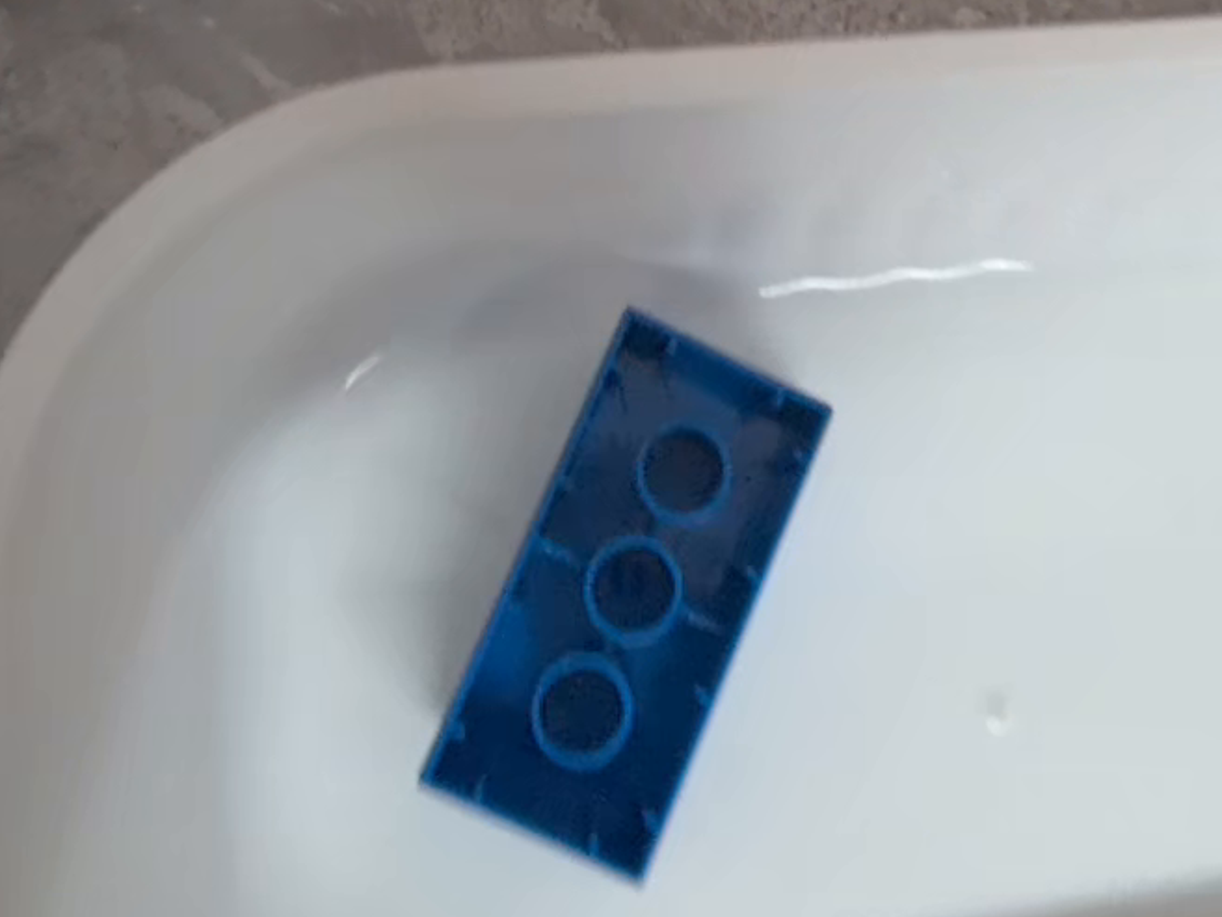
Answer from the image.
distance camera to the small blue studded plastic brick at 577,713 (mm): 164
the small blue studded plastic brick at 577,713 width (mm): 31
